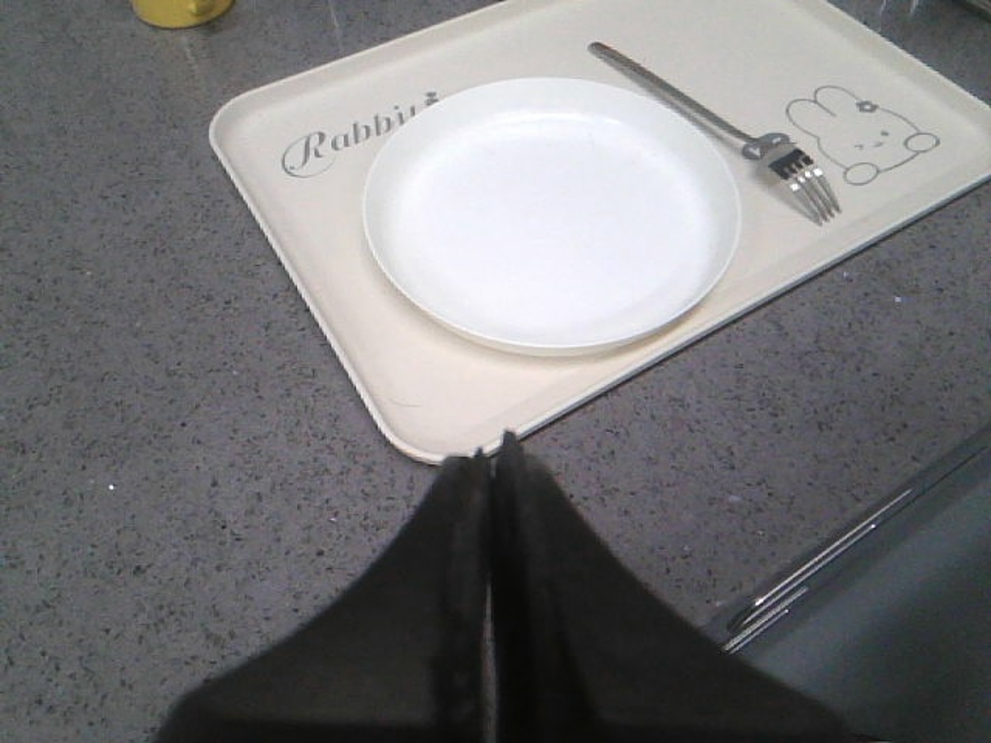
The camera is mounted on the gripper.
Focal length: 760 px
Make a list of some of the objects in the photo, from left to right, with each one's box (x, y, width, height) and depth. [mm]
- cream rectangular tray: [211, 0, 780, 463]; 421 mm
- white plate: [364, 77, 376, 277]; 386 mm
- silver fork: [588, 42, 253, 182]; 391 mm

